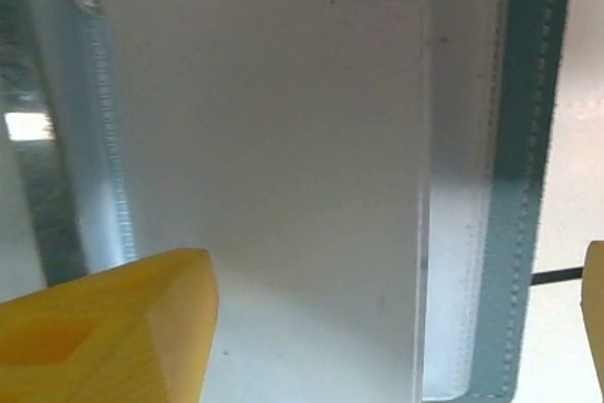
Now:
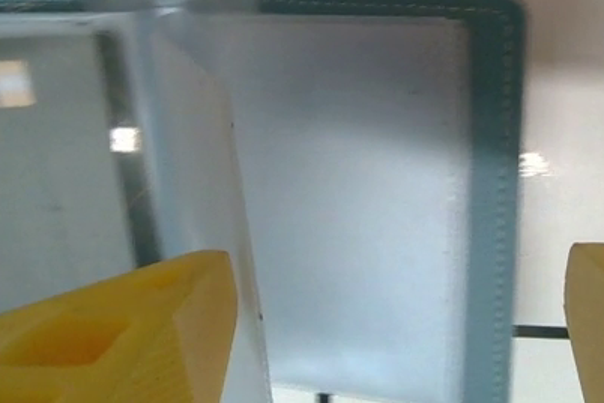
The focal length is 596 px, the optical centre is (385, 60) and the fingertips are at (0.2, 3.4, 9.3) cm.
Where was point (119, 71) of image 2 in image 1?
[16, 26]
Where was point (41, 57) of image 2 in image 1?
out of view
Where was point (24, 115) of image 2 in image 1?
out of view
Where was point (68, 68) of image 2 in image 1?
out of view
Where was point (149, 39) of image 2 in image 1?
out of view
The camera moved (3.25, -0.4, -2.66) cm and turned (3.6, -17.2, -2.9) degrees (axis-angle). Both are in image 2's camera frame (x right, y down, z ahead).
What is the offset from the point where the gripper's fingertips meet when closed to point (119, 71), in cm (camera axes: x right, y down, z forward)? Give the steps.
Match in image 1: (16, 26)
Lens distortion: small
Without the rotation = (16, 26) rotated by (-3.6, 17.2, 2.9) degrees = (232, 53)
Parallax in x = 232 - 119 = 113 px
Pixels from centre = 232 - 385 = -153 px
Depth = (focal length * move right - pixels from centre * move ahead) / parallax = (596 * 3.25 - (-153) * (-2.66)) / 113 = (1937 - 406.98) / 113 = 1530.02 / 113 = 13.5 cm
Right of the camera = (x - centre x) * depth / focal length = (119 - 385) * 13.5 / 596 = -6.0 cm
Down from the camera = (y - centre y) * depth / focal length = (71 - 60) * 13.5 / 596 = 0.2 cm
From the fingertips = (right, down, depth) - fingertips = (-6.0, 0.2, 13.5) - (0.2, 3.4, 9.3) = (-6.2, -3.2, 4.2) cm
Between the fingers? no
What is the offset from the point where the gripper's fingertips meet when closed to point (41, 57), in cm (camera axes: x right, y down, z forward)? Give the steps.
Match in image 1: out of view, so can't triangulate
Depth ~ 13.3 cm
Right of the camera = (x - centre x) * depth / focal length = (41 - 385) * 13.3 / 596 = -7.7 cm
Down from the camera = (y - centre y) * depth / focal length = (57 - 60) * 13.3 / 596 = -0.1 cm
From the fingertips = (right, down, depth) - fingertips = (-7.7, -0.1, 13.3) - (0.2, 3.4, 9.3) = (-7.9, -3.5, 4.0) cm
Between the fingers? no
